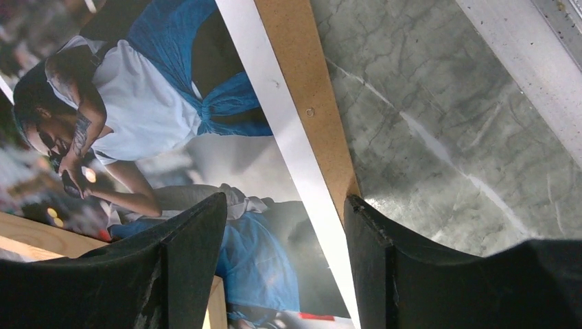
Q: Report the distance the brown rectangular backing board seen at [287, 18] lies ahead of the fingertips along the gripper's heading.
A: 1.7 inches.
